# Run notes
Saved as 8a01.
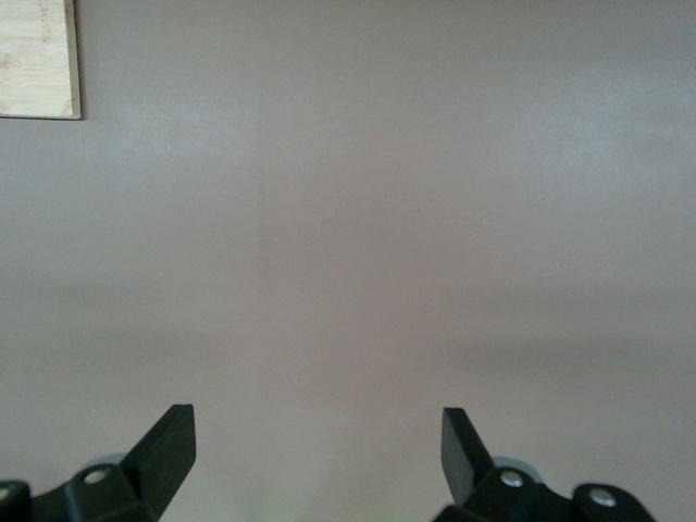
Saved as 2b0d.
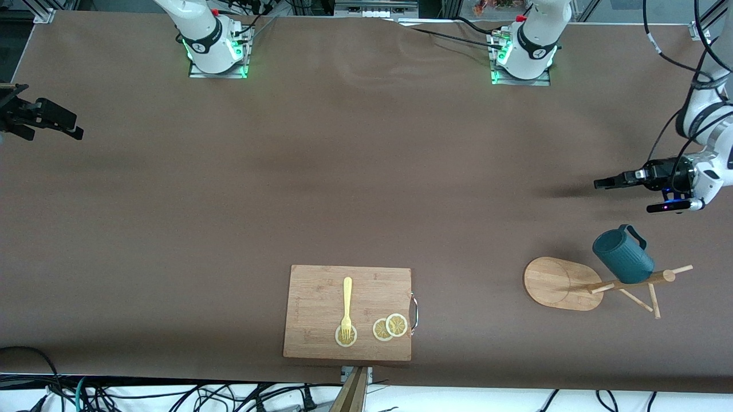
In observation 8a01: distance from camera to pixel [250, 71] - 52.9 centimetres
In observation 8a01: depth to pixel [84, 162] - 55.7 centimetres
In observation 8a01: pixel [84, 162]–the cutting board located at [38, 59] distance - 13.2 centimetres
